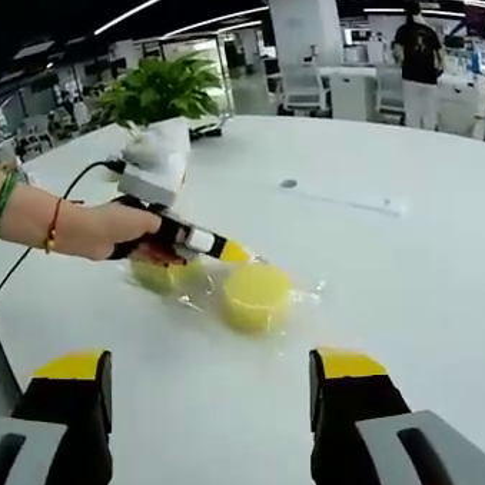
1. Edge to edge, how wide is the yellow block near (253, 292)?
7.3 centimeters
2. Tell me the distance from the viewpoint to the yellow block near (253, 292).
32.2 centimeters
